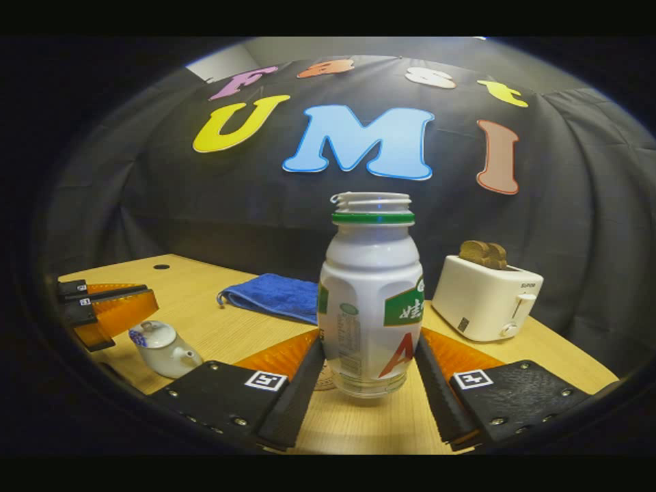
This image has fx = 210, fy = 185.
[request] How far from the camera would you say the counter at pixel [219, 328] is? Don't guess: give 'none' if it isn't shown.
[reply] 252mm or so.
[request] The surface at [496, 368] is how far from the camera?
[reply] Around 50mm.
